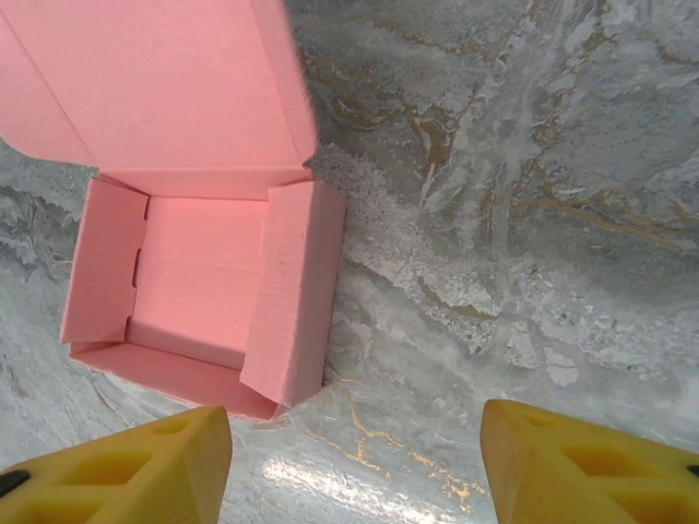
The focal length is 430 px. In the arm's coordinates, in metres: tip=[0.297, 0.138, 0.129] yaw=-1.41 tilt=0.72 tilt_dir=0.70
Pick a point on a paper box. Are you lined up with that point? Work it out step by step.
Paper box: at (197, 274)
Where the gripper would land if lowered vertically: (458, 374)
Gap right in the picture ~ -0.153 m
Gap up in the picture ~ 0.057 m
Picture right, in the arm's axes = (cos(yaw), sin(yaw)) = (cos(-1.41), sin(-1.41)) = (0.160, -0.987)
Picture up, in the arm's axes = (-sin(yaw), cos(yaw)) = (0.987, 0.160)
Move = gap right * picture right + gap up * picture up = -0.153 * (0.160, -0.987) + 0.057 * (0.987, 0.160) = (0.032, 0.160) m
Target = tip + move = (0.297, 0.138) + (0.032, 0.160) = (0.329, 0.298) m
Length of the move = sqrt(0.032**2 + 0.160**2) = 0.163 m
Lined up (within 0.02 m)? 0.163 >= 0.02, so no
